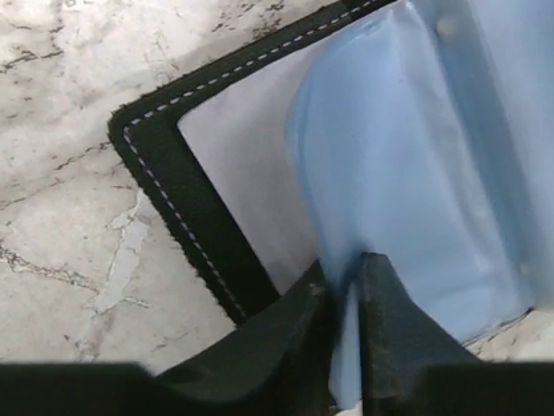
Q1. what is distance of pixel 465,323 to the camera
Answer in cm.
A1. roughly 15.7 cm

Q2. If you measured straight from pixel 338,172 to pixel 465,323 with a ruler, what would you get? Answer in cm.
A2. roughly 5.9 cm

Q3. Say the depth of pixel 338,172. Answer in cm.
A3. roughly 14.1 cm

Q4. How far does the camera sit from pixel 39,77? Answer in cm.
A4. roughly 13.3 cm

Q5. From this vantage point, how far off is pixel 441,201? Answer in cm.
A5. roughly 14.6 cm

Q6. Give me the range from the camera to pixel 282,346. Answer in cm.
A6. roughly 8.7 cm

Q7. am i right that pixel 439,49 is further from camera than pixel 126,334
A7. no

